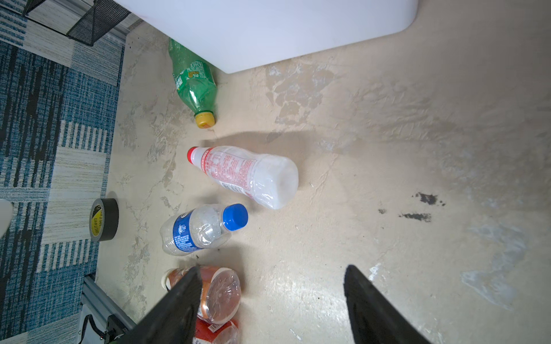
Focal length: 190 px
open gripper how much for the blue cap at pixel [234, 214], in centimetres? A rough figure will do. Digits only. 3
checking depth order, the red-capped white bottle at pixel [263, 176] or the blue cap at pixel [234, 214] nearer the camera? red-capped white bottle
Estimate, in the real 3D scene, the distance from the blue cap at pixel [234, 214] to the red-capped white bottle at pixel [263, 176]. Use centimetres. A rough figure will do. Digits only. 7
